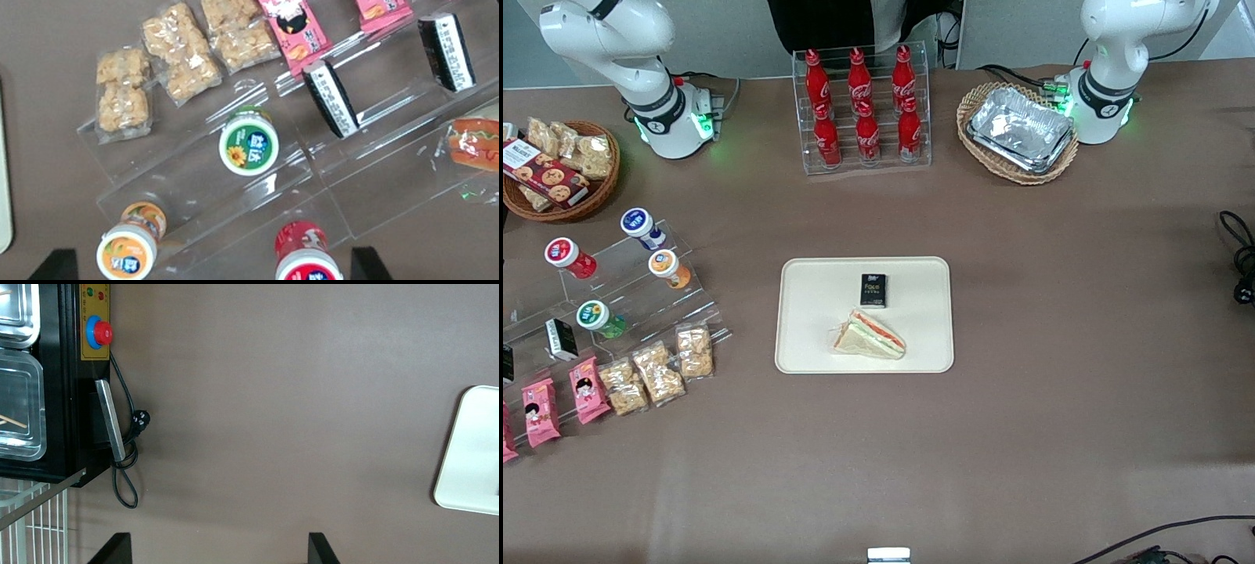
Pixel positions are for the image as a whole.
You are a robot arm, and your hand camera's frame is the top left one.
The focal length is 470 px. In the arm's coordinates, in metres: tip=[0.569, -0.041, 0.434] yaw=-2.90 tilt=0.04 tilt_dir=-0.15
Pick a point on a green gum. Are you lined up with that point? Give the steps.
Green gum: pixel (250, 144)
Where the gripper would land: (251, 116)
Error right in the picture ≈ -0.002 m
Error up in the picture ≈ -0.025 m
Picture right, in the arm's axes = (cos(yaw), sin(yaw)) = (cos(-2.90), sin(-2.90)) = (-0.971, -0.239)
Picture up, in the arm's axes = (-sin(yaw), cos(yaw)) = (0.239, -0.971)
Move = error right × picture right + error up × picture up = -0.002 × (-0.971, -0.239) + (-0.025) × (0.239, -0.971) = (-0.004, 0.025) m
New position = tip + move = (0.569, -0.041) + (-0.004, 0.025) = (0.565, -0.016) m
Length of the move = √((-0.004)² + 0.025²) = 0.025 m
Lined up (within 0.02 m)? 0.025 ≥ 0.02, so no
